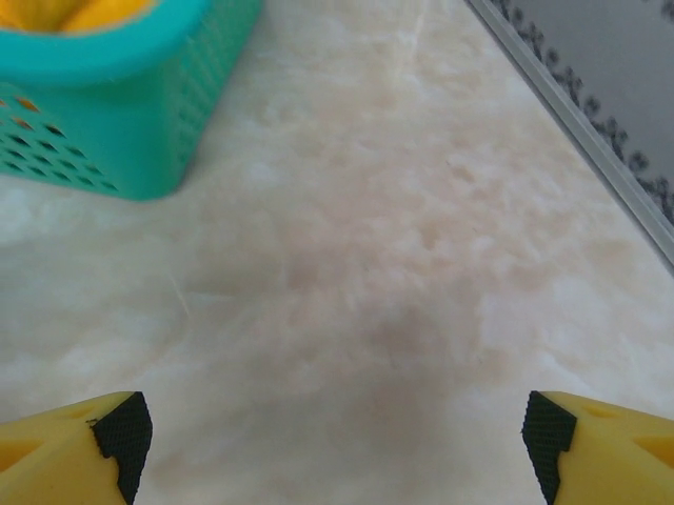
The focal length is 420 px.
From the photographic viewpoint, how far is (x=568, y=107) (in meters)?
0.337

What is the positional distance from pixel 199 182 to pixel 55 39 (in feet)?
0.376

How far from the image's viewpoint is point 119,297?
0.174 metres

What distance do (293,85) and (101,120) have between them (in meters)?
0.145

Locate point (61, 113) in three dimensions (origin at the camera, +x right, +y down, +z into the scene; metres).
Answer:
(-0.082, -0.043, 0.122)

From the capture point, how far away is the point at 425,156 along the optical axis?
23.4 centimetres

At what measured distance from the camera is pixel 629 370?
183 millimetres

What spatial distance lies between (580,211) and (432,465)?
15.9cm

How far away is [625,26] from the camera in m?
0.287

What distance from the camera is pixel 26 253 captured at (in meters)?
0.179

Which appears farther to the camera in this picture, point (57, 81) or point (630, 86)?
point (630, 86)

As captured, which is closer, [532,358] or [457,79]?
[532,358]

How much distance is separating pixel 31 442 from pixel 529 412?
0.098 meters

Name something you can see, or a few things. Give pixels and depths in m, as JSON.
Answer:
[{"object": "teal basket", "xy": [117, 126], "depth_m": 0.134}]

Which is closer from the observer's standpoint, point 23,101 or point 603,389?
point 23,101

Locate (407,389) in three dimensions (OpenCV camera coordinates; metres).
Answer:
(0.028, 0.054, 0.168)

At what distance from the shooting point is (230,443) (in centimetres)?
15.2

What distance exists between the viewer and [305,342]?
17.3cm
